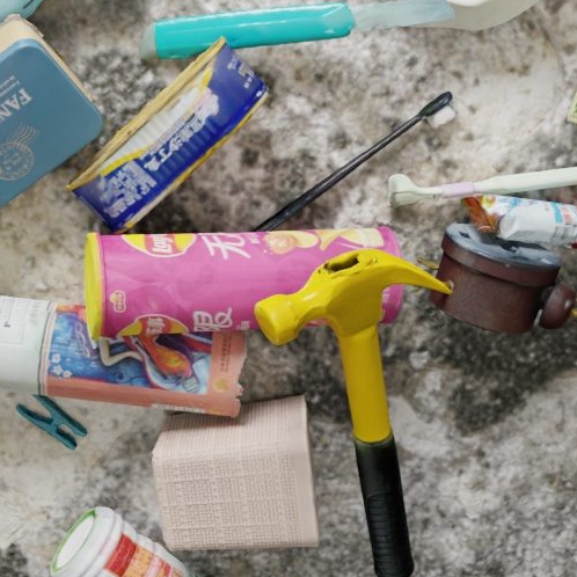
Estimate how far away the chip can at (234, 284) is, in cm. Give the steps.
Edge pixels: (83, 260), (401, 252)
True size parallel to the image plane ≈ 21.7 cm
Apparent size = √((401 − 83)² + (260 − 252)²) = 318 px
Focal length ≈ 1060 px
Depth = focal length × true size / apparent size = 1060 × 21.7 / 318 = 72.3 cm
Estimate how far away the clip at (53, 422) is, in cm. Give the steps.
Edge pixels: (18, 404), (76, 448)
True size parallel to the image plane ≈ 5.5 cm
Apparent size = √((76 − 18)² + (448 − 404)²) = 73 px
Depth = focal length × true size / apparent size = 1060 × 5.5 / 73 = 79.9 cm
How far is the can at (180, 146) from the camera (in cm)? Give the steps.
Edge pixels: (92, 210), (248, 64)
True size parallel to the image plane ≈ 14.3 cm
Apparent size = √((248 − 92)² + (210 − 64)²) = 214 px
Depth = focal length × true size / apparent size = 1060 × 14.3 / 214 = 70.8 cm
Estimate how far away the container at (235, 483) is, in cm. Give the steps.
Edge pixels: (152, 472), (312, 472)
True size parallel to the image plane ≈ 11.6 cm
Apparent size = 312 − 152 = 160 px
Depth = focal length × true size / apparent size = 1060 × 11.6 / 160 = 76.8 cm
